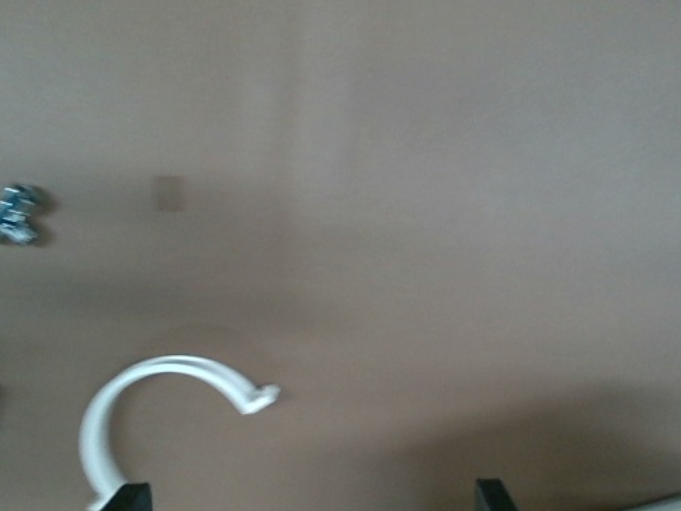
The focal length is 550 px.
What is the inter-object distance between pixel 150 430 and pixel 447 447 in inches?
10.90

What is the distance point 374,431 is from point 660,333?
27.9 centimetres

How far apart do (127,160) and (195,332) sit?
0.156 metres

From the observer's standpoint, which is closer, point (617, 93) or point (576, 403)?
point (617, 93)

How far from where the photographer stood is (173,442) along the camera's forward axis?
0.498 meters

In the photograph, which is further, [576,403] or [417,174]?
[576,403]

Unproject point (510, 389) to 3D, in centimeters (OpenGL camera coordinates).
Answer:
(15.7, -12.4, -49.4)

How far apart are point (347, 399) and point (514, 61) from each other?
32.5 centimetres

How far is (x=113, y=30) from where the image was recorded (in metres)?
0.443

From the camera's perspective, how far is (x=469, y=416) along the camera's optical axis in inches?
19.62

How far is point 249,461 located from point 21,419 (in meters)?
0.211

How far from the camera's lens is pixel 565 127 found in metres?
0.460

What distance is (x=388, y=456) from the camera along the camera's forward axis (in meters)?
0.504

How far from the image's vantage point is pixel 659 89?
1.495 ft

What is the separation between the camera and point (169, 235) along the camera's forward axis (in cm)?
46.8

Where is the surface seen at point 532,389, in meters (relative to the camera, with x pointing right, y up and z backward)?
(0.179, -0.125, -0.495)

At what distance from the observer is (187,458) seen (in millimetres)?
501

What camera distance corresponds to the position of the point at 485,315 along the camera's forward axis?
48.3 centimetres

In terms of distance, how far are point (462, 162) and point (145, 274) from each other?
289mm

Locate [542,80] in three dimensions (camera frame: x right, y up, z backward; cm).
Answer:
(16.7, 14.4, -45.4)
